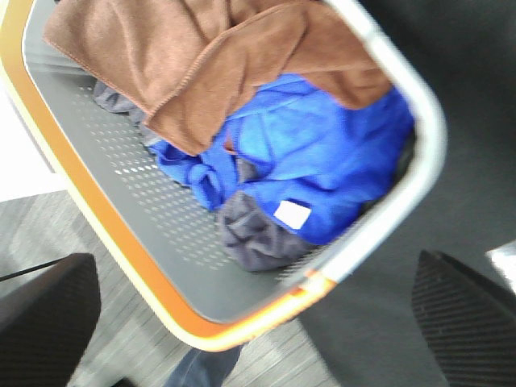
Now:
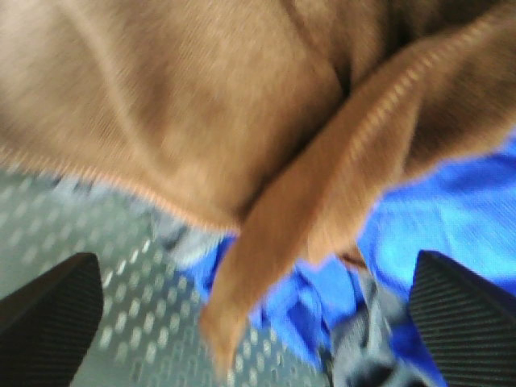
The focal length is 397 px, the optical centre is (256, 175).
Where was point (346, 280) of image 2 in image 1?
[230, 165]
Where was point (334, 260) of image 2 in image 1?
[225, 153]
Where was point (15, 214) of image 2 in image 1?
[79, 104]
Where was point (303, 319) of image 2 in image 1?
[209, 189]
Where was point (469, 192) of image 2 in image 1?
[271, 106]
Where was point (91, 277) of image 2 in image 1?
on the gripper
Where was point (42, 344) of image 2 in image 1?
on the gripper
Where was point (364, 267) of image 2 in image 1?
[235, 152]
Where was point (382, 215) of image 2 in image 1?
[240, 120]
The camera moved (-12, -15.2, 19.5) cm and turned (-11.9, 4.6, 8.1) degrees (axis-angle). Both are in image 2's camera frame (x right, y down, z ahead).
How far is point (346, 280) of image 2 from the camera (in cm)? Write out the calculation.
Same point in image 1: (230, 165)
Lens distortion: small
With the camera's turn undone = (230, 165) rotated by (11.9, -4.6, -8.1) degrees = (189, 87)
Shift in y = 87 - 280 = -193 px
Pixels from centre = 87 - 175 = -88 px
Depth = (focal length * move down - pixels from centre * move ahead) / shift = (397 * (-15.2) - (-88) * 19.5) / (-193) = (-6034.4 - (-1716)) / (-193) = -4318.4 / (-193) = 22.4 cm
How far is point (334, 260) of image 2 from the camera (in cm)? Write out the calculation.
Same point in image 1: (225, 153)
Lens distortion: small
With the camera's turn undone = (225, 153) rotated by (11.9, -4.6, -8.1) degrees = (182, 75)
Shift in y = 75 - 260 = -185 px
Pixels from centre = 75 - 175 = -100 px
Depth = (focal length * move down - pixels from centre * move ahead) / shift = (397 * (-15.2) - (-100) * 19.5) / (-185) = (-6034.4 - (-1950)) / (-185) = -4084.4 / (-185) = 22.1 cm
